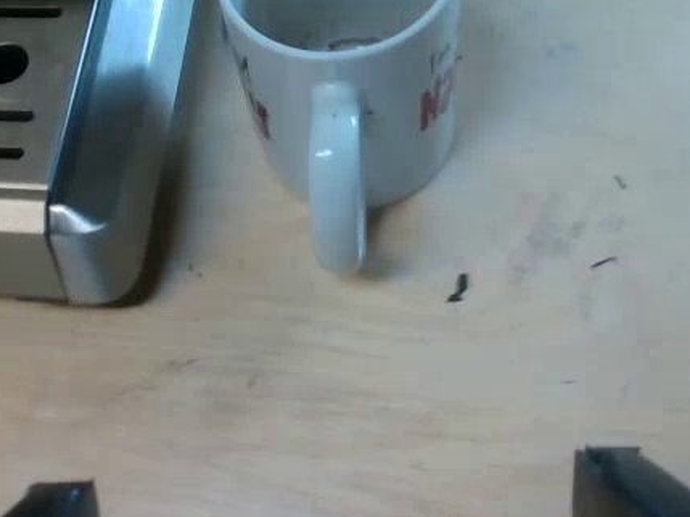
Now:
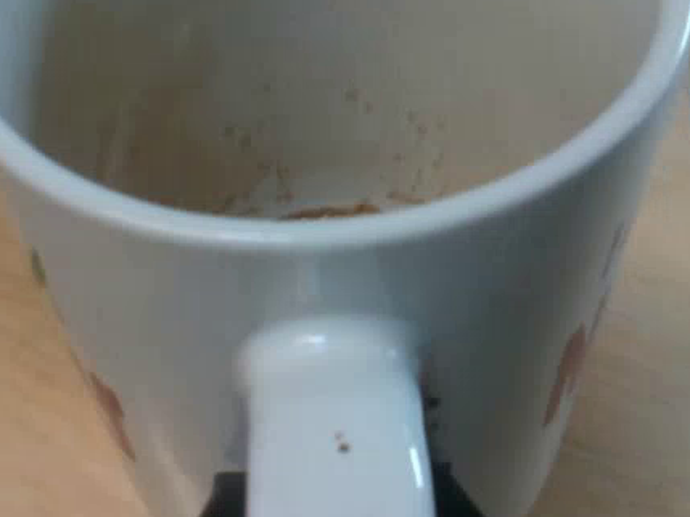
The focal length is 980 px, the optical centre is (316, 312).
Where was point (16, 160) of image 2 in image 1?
moved
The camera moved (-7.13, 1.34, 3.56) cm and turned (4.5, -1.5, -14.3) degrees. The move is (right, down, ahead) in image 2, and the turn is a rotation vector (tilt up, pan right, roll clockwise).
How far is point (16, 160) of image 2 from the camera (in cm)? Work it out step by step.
Match in image 1: it moved, so can't triangulate
Estimated depth ≈ 9.7 cm
